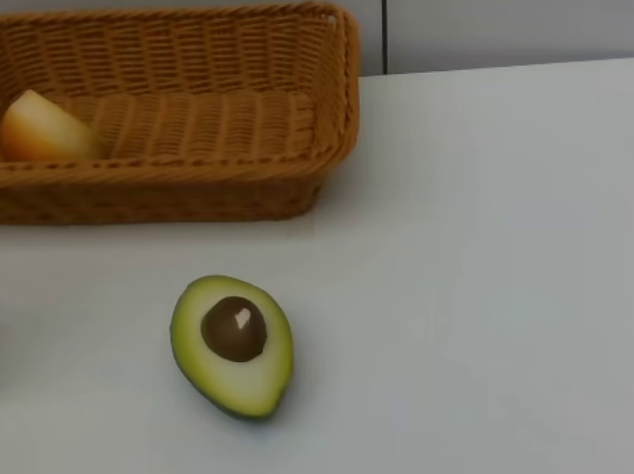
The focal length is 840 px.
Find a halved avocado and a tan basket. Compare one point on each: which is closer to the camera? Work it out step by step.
Halved avocado: at (233, 340), depth ≈ 44.1 cm
Tan basket: at (223, 109), depth ≈ 66.1 cm
Compare the depths: 44.1 < 66.1
Answer: halved avocado
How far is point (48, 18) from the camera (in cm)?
64.0
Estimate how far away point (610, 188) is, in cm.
56.8
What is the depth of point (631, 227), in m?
0.541
